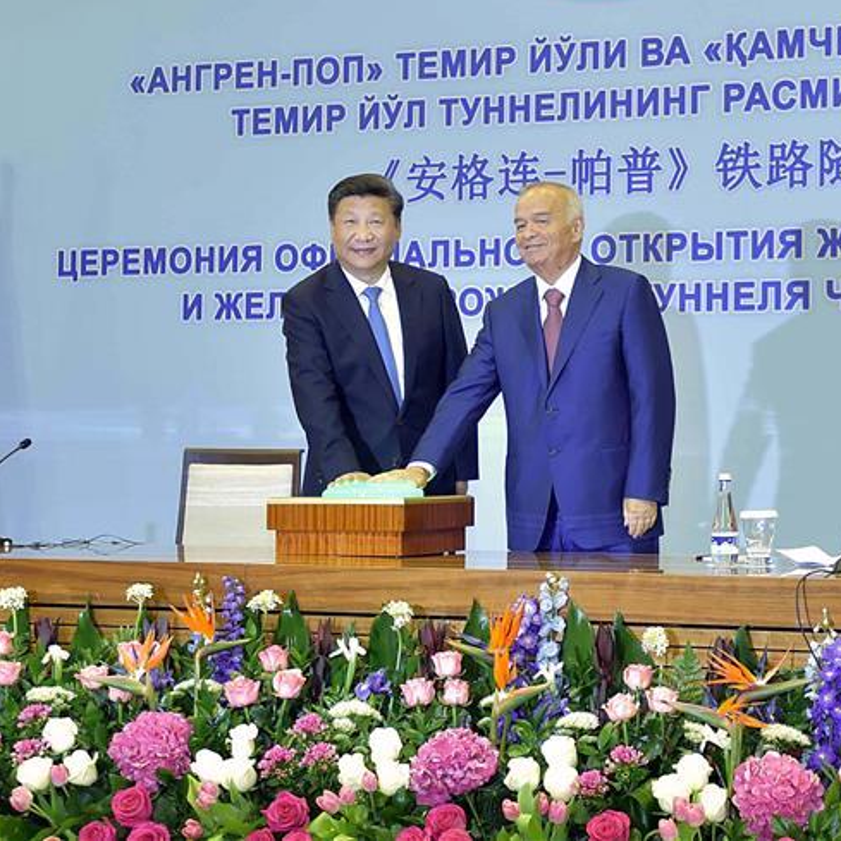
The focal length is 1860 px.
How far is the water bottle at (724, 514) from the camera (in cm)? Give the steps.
Edge pixels: (724, 472), (724, 567)
True size ~ 18.1 cm
Size in pixels = 567 - 472 = 95 px
Depth = focal length * true size / size in pixels = 1860 * 18.1 / 95 = 354.4 cm
